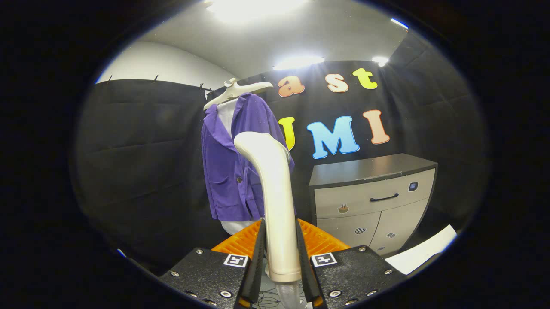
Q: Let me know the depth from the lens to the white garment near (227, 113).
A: Approximately 0.559 m.
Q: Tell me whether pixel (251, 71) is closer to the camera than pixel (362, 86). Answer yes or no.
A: no
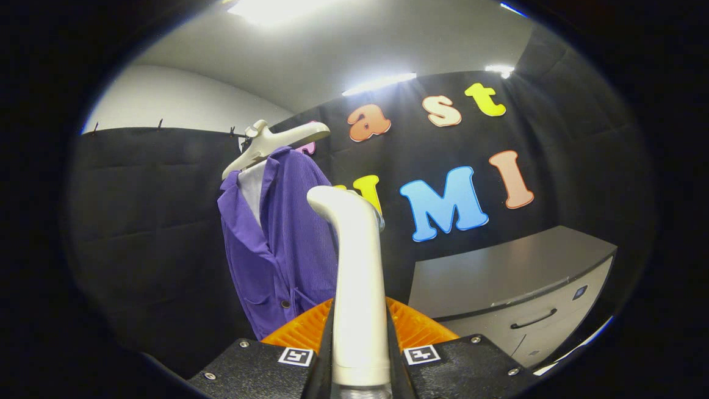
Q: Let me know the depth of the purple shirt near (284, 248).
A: Approximately 0.382 m.
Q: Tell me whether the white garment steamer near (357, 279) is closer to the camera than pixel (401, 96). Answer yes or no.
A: yes
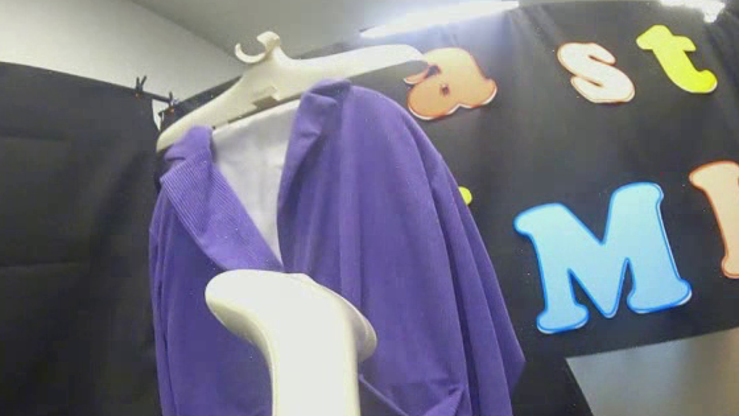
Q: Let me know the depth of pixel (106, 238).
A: Approximately 0.947 m.
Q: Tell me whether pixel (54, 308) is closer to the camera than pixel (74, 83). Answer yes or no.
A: yes
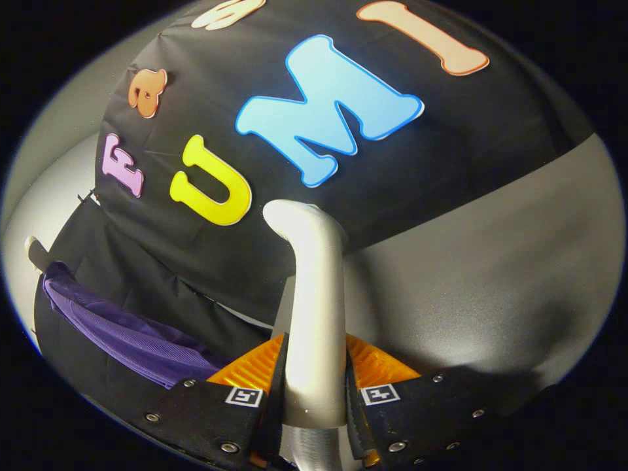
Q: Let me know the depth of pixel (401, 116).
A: Approximately 0.323 m.
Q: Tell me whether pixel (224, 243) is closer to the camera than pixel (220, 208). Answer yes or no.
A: no
